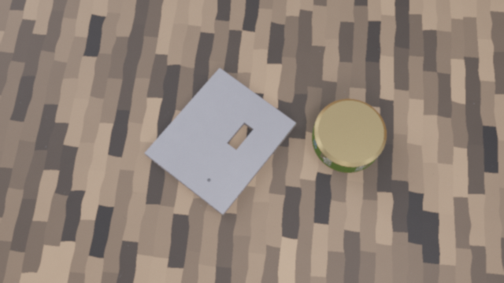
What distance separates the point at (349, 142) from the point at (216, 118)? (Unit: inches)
6 inches
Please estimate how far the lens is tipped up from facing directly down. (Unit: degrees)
18 degrees
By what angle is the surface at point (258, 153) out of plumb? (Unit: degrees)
90 degrees
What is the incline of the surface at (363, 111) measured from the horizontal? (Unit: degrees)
0 degrees
